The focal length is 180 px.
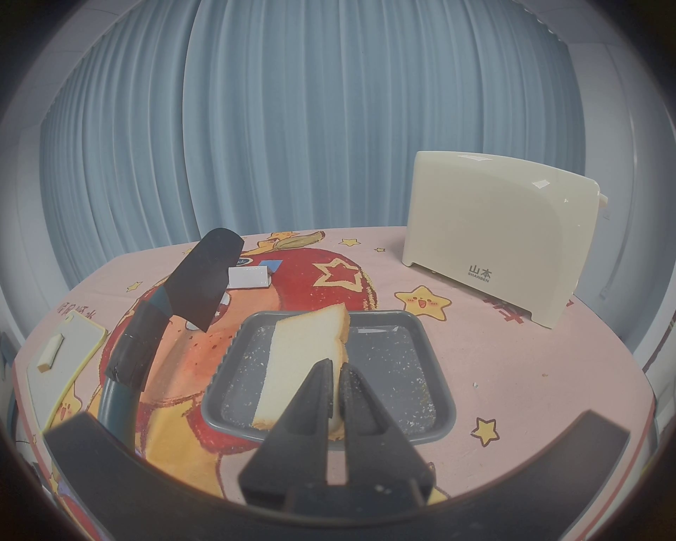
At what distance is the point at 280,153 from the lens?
75.3 cm

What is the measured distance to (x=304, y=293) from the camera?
0.692 ft

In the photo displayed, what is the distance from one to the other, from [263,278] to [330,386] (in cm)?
17.8

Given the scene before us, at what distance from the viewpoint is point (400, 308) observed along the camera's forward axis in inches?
7.15

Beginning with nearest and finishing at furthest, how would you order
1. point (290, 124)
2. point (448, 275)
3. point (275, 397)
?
1. point (275, 397)
2. point (448, 275)
3. point (290, 124)

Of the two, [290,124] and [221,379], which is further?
[290,124]

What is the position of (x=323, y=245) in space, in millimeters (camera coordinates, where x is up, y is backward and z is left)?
(49, -347, 29)

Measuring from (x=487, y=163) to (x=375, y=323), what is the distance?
19.5 cm

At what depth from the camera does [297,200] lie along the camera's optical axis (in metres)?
0.872

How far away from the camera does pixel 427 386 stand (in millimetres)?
104

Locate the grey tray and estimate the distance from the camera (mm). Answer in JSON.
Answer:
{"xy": [414, 416], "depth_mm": 88}

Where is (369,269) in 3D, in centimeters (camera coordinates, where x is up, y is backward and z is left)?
(0.2, -25.7, -4.4)

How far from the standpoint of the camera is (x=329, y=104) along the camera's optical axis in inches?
25.69

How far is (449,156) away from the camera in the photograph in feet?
0.545

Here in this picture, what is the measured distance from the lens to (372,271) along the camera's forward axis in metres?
0.253

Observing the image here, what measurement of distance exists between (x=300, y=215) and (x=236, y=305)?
78.9cm

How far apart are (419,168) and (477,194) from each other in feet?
0.260

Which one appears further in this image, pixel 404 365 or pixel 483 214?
pixel 483 214
